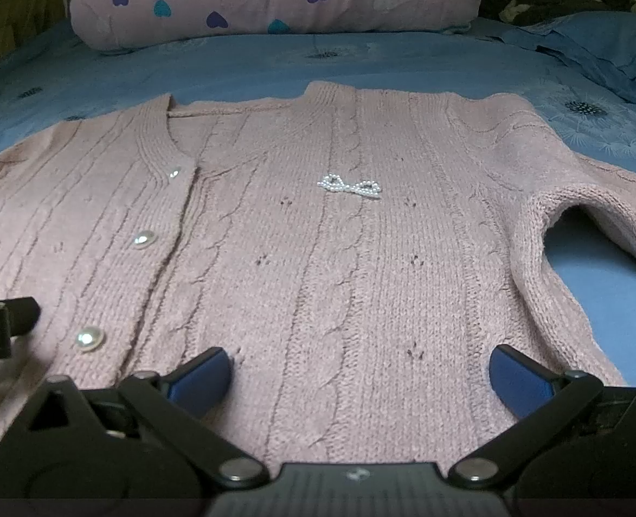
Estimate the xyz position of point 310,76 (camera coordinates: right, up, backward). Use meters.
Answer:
(-0.013, 0.213, -0.439)

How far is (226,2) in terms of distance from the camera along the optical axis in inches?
24.37

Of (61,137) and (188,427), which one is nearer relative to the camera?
(188,427)

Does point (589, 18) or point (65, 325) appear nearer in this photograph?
point (65, 325)

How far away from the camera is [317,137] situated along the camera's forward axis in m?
0.26

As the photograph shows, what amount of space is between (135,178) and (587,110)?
43.1 cm

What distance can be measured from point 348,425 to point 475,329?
61mm

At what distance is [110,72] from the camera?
0.60 metres

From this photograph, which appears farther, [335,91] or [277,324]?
[335,91]

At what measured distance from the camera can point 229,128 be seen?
0.31 meters

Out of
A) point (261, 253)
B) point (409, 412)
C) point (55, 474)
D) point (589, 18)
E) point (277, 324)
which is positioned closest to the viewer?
point (55, 474)

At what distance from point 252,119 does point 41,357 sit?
242 millimetres

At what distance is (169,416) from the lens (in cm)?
7.1

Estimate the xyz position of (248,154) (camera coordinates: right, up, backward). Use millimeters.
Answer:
(-46, 67, -253)

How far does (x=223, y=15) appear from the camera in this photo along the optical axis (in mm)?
640

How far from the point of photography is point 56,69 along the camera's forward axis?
2.490ft

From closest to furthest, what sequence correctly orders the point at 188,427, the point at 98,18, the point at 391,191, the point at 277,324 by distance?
the point at 188,427
the point at 277,324
the point at 391,191
the point at 98,18

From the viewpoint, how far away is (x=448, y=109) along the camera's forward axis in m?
0.29

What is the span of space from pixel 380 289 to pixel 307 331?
0.116 ft

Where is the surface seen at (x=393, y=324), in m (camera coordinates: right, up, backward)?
(0.028, -0.025, -0.149)

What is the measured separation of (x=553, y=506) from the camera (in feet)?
0.13

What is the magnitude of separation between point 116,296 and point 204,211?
6.4 centimetres

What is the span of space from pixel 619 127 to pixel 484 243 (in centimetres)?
29.1
